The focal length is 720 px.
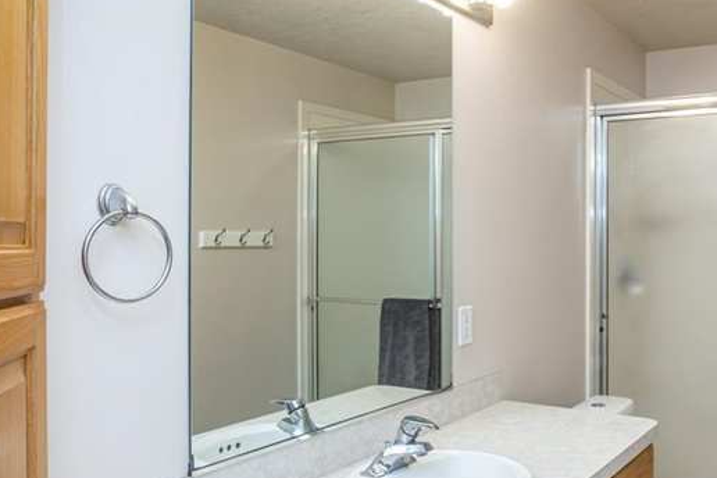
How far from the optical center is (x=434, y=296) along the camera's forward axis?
204 centimetres

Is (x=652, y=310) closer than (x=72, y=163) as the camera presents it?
No

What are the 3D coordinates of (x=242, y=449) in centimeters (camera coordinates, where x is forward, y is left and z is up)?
(149, 23, -43)

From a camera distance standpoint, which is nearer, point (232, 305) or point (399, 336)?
point (232, 305)

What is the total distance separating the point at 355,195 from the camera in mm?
1826

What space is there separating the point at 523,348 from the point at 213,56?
149 centimetres

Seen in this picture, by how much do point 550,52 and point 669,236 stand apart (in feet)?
2.92

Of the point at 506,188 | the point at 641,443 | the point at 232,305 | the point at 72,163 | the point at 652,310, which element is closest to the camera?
the point at 72,163

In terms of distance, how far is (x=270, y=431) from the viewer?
1.55 metres

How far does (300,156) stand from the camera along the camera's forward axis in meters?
1.66

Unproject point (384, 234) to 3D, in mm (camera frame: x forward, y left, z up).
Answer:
(1923, -74, 9)

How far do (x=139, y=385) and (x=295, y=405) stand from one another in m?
0.38

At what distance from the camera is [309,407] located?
5.40 feet

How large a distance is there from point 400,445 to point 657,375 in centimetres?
168

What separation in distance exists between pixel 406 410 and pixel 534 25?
150 centimetres

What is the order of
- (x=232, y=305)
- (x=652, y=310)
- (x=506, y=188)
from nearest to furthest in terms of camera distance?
(x=232, y=305) < (x=506, y=188) < (x=652, y=310)

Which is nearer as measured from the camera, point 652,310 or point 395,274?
point 395,274

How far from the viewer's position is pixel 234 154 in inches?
60.0

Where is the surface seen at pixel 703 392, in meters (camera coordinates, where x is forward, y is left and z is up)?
(2.73, -1.41, -0.62)

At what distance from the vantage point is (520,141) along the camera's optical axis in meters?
2.52

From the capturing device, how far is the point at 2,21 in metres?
0.91

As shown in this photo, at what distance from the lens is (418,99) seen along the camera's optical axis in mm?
2068

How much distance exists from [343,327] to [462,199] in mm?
631
